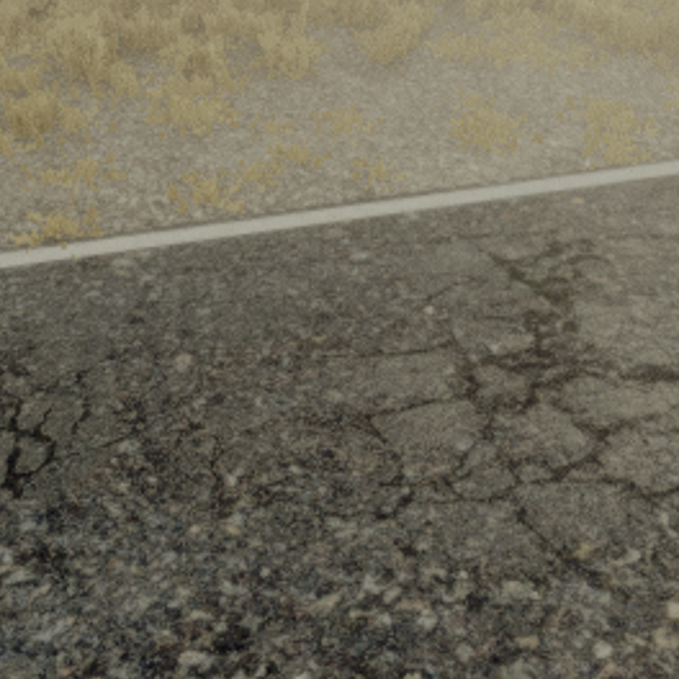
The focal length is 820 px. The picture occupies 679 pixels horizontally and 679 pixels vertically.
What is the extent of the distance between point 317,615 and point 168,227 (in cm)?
300

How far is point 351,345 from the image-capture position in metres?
5.20

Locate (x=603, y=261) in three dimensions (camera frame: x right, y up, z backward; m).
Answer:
(1.76, 0.58, -6.00)

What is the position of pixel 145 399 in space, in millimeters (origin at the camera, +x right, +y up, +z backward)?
(-1130, -339, -4740)

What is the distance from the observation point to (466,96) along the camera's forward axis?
25.2 ft

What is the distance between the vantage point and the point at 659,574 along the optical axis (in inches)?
174

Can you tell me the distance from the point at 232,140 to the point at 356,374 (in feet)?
9.30

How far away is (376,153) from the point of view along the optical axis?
6.96 m

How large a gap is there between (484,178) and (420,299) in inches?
68.2

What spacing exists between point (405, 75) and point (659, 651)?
17.7ft

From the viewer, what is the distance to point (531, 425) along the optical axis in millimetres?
4931

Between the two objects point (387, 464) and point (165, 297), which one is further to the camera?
point (165, 297)

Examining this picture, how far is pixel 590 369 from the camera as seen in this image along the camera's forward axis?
5.28m

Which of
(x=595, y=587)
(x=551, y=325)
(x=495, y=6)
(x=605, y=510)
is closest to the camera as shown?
(x=595, y=587)

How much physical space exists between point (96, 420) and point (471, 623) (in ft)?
7.04

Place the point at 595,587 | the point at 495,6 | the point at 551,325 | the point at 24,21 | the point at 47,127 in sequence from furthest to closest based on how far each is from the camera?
1. the point at 495,6
2. the point at 24,21
3. the point at 47,127
4. the point at 551,325
5. the point at 595,587

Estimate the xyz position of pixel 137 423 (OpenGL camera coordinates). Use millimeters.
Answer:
(-1143, -459, -4624)

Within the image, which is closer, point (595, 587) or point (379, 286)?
point (595, 587)

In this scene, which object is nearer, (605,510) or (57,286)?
(605,510)

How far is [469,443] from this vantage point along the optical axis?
15.7ft

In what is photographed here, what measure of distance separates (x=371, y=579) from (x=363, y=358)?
4.54 feet

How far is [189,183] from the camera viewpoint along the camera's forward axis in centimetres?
644

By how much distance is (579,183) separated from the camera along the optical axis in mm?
6655
